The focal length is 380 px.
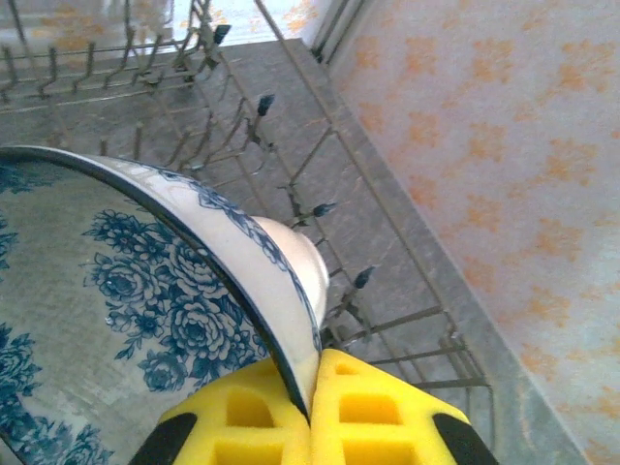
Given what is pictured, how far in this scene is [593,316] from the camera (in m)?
0.45

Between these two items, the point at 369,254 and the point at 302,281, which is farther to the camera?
the point at 369,254

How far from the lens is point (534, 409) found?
0.45m

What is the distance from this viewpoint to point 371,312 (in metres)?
0.41

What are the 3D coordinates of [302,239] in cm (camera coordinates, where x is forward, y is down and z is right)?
(27.4, 0.8, -0.8)

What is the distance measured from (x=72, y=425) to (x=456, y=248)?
52.6cm

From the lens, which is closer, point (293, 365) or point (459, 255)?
point (293, 365)

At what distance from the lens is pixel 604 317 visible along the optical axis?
436 mm

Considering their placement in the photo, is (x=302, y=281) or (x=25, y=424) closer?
(x=25, y=424)

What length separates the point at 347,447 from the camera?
5.7 centimetres

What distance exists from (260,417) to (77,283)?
8.7 cm

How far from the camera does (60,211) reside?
108 millimetres

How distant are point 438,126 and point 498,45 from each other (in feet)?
0.40

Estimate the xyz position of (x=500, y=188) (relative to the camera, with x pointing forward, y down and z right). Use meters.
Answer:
(0.478, -0.052, 0.236)

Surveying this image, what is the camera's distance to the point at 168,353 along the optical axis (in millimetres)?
128

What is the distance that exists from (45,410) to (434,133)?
0.51m

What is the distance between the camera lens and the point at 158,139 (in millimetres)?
394
